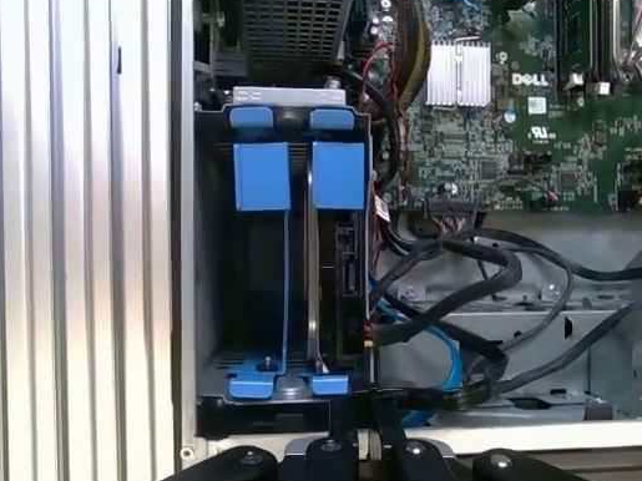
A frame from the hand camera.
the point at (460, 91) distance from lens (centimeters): 34.1
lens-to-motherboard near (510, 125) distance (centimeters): 34.7
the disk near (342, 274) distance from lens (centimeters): 20.0
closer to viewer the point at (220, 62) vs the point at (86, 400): point at (220, 62)
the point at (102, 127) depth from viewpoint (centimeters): 33.8
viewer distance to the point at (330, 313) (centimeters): 20.0
